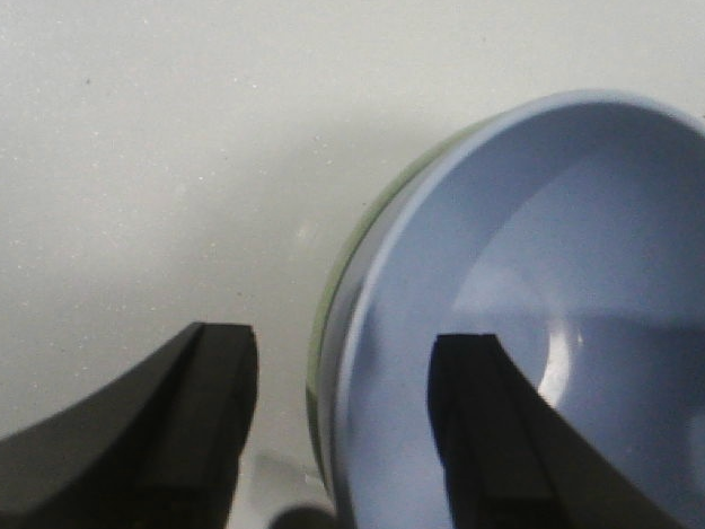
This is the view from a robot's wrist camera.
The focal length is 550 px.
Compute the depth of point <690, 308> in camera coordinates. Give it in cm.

It's roughly 16.5 cm from the lens.

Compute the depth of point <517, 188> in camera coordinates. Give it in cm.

It's roughly 16.3 cm from the lens.

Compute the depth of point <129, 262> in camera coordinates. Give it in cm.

It's roughly 17.4 cm from the lens.

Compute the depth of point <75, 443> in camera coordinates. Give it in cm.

It's roughly 7.4 cm from the lens.

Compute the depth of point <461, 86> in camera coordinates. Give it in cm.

It's roughly 18.7 cm from the lens.

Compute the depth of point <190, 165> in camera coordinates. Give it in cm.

It's roughly 17.4 cm from the lens.

